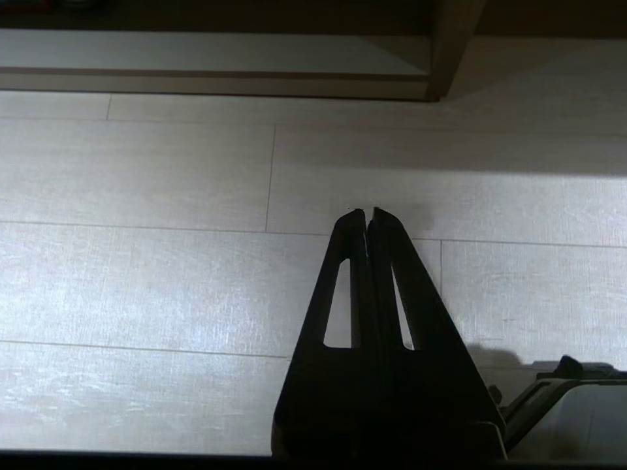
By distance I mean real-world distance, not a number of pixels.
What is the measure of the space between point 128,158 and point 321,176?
343mm

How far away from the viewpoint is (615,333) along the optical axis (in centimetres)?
63.7

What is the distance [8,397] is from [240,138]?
565mm

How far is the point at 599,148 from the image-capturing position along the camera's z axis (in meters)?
0.705

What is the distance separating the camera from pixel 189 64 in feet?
2.340

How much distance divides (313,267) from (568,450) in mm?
418

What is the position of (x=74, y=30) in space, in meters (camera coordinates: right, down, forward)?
(-0.408, -0.351, 0.745)

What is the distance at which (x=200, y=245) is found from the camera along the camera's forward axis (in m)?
0.721

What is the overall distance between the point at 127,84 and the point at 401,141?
0.492m

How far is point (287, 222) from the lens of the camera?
0.719 m

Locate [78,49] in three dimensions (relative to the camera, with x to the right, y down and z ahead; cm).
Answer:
(-39.8, -31.4, 73.6)

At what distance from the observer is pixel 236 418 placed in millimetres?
651

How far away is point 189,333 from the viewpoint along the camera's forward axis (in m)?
0.687

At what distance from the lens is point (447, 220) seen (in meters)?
0.698

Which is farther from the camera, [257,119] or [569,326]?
[257,119]

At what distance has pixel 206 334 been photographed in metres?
0.684

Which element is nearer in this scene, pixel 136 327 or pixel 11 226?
pixel 136 327

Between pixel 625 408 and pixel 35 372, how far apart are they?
80.5 cm

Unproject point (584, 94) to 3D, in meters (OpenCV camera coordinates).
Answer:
(0.477, -0.246, 0.729)

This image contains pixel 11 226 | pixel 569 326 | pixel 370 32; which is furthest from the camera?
pixel 11 226

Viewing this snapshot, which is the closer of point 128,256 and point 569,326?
point 569,326

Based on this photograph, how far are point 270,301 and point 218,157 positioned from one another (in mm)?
269

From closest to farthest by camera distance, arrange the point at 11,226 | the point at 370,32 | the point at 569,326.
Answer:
1. the point at 569,326
2. the point at 370,32
3. the point at 11,226
